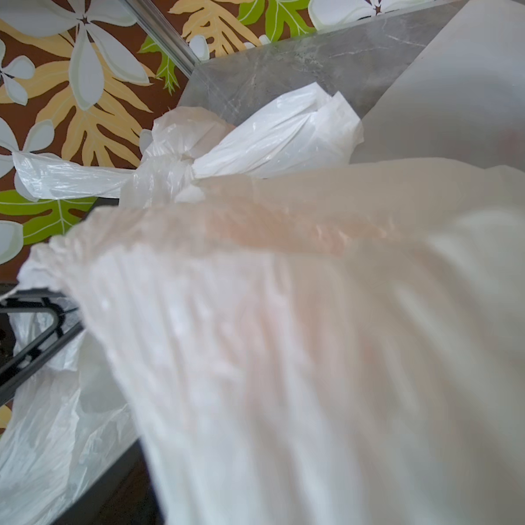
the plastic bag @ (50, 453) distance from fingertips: 12.7 centimeters
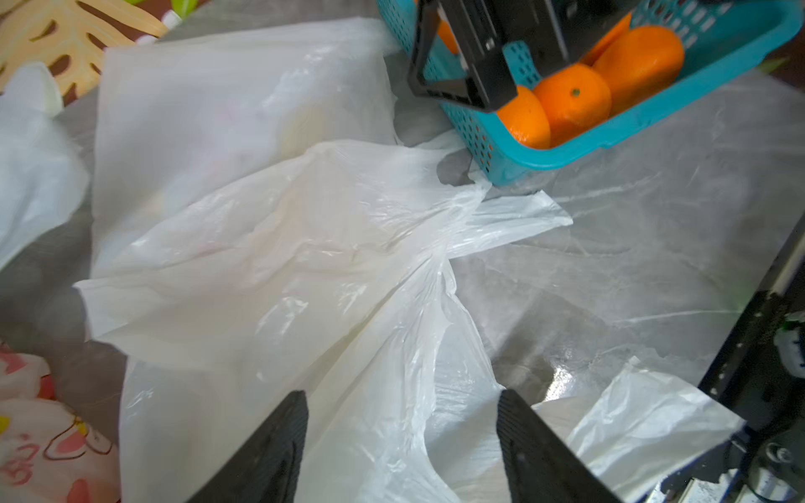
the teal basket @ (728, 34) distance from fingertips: 37.6 centimeters
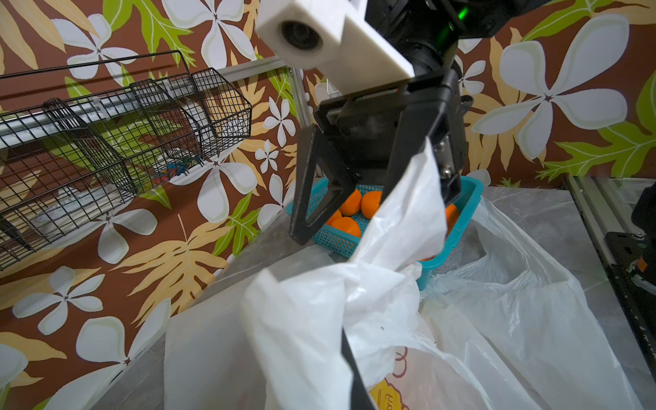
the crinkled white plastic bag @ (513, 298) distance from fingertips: 32.0 centimeters
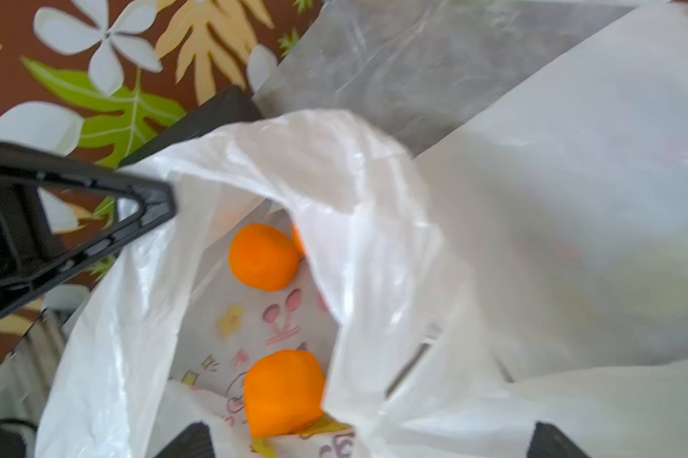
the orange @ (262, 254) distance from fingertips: 30.1 centimeters
